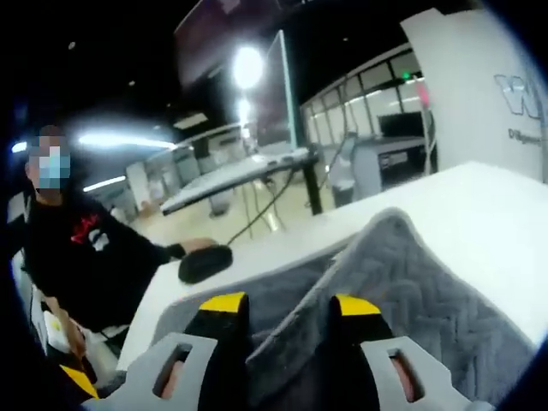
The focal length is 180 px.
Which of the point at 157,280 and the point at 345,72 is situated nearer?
the point at 157,280

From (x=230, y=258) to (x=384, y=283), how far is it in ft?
0.718

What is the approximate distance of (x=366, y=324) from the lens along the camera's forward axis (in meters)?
0.069

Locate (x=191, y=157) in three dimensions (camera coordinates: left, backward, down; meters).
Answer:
(2.259, -3.775, -1.334)

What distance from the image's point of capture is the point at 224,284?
22.1 centimetres

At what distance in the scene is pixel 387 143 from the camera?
169.7 cm

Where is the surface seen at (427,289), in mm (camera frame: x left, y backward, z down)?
(-132, -119, 72)

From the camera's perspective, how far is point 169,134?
3448mm

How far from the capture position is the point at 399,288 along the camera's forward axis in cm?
13.6

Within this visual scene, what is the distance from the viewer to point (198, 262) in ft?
0.786

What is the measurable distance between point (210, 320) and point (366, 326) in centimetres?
7.2

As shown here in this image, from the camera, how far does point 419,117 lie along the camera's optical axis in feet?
5.768

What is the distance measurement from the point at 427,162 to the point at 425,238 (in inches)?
95.62

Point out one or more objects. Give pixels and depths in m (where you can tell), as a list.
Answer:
- black computer mouse [205,264]: 0.243 m
- white table [479,214]
- grey quilted towel [402,283]: 0.138 m

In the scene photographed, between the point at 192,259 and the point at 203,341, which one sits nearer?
the point at 203,341

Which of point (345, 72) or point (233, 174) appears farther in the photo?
point (345, 72)

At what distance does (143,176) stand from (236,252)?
481.2 cm

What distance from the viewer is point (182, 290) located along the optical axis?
8.66 inches
